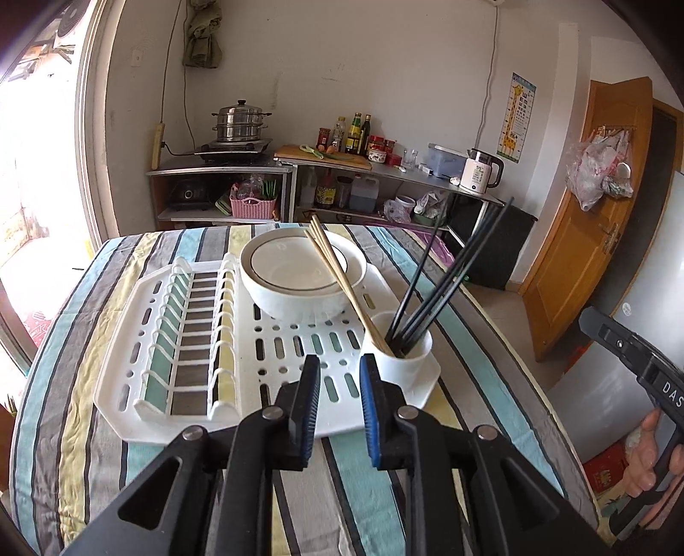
- Which is closest to the camera between pixel <302, 486> and pixel <119, 346>?
= pixel <302, 486>
- From where this photo was taken, how far away is pixel <476, 204>? I need it in cm. No need to be exact. Digits only.
= 134
- Depth reading at pixel <231, 113>? I need it in cm. No need to be exact. Digits only.
= 96
- Tell me how far into the scene pixel <127, 374> sits, measured from the camera. I need it in cm. No need to be exact. Digits only.
= 21
